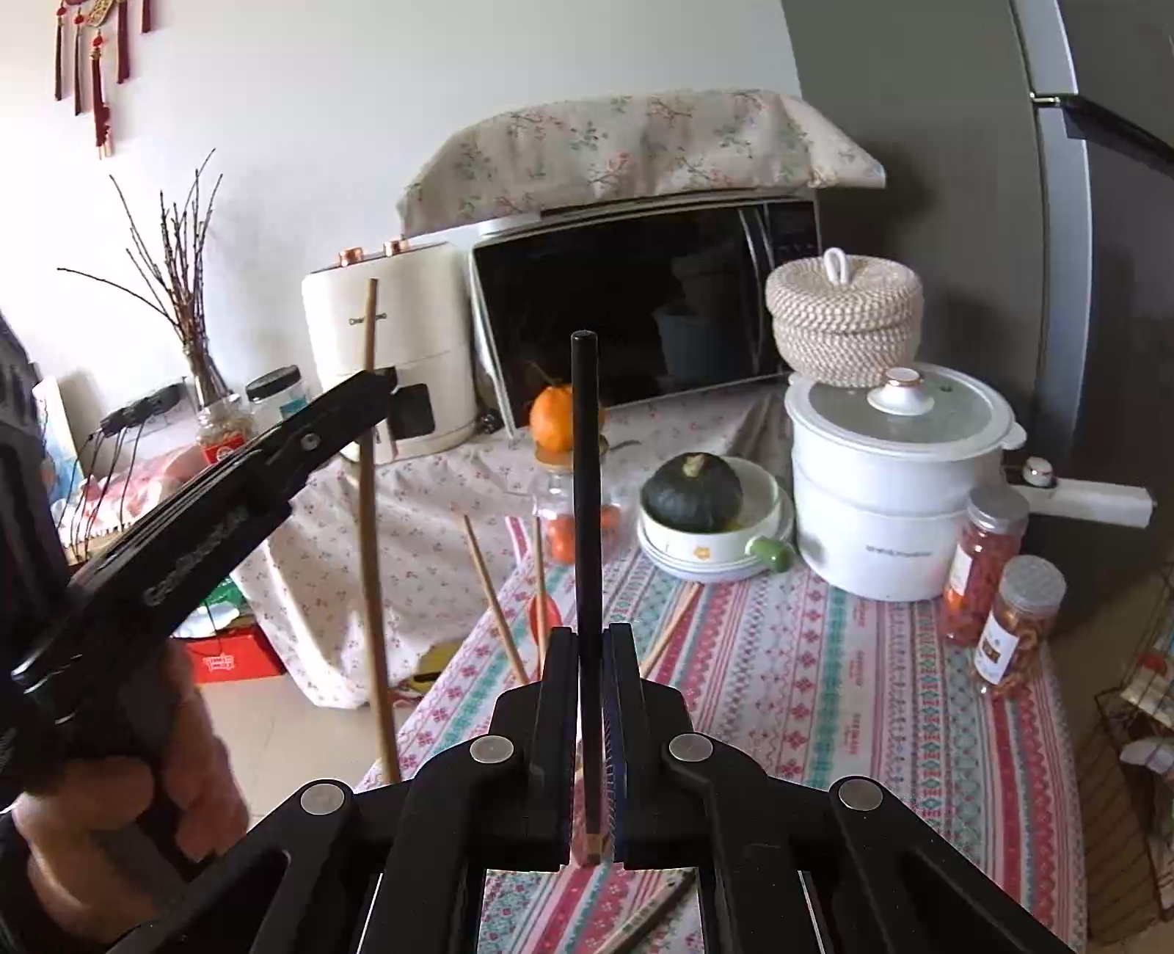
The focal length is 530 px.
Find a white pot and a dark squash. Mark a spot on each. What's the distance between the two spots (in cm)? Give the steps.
White pot: pixel (890, 461), depth ≈ 39.8 cm
Dark squash: pixel (695, 494), depth ≈ 54.5 cm
Offset in the image plane ≈ 14.7 cm
Depth offset = 54.5 - 39.8 = 14.7 cm
Straight-line distance = sqrt(offset in the image plane^2 + depth offset^2) = sqrt(14.7^2 + 14.7^2) = 20.8 cm
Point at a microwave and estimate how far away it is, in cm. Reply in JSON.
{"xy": [666, 276], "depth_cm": 64.2}
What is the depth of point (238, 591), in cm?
75.0
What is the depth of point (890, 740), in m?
0.353
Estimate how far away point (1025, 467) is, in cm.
41.9
